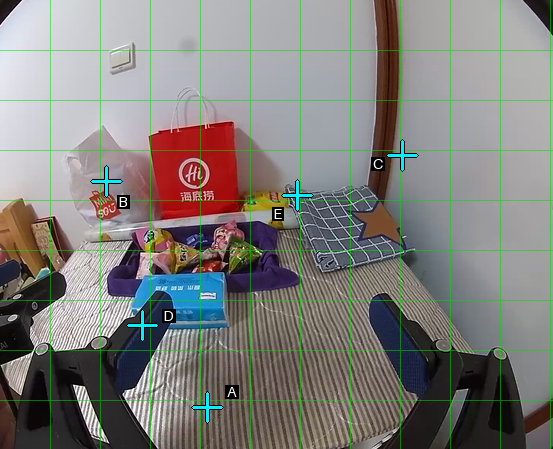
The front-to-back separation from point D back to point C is 0.545 meters.
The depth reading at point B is 0.495 meters.
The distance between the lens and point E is 0.625 meters.
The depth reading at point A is 0.228 meters.
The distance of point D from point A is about 0.252 meters.
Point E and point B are 0.521 meters apart.
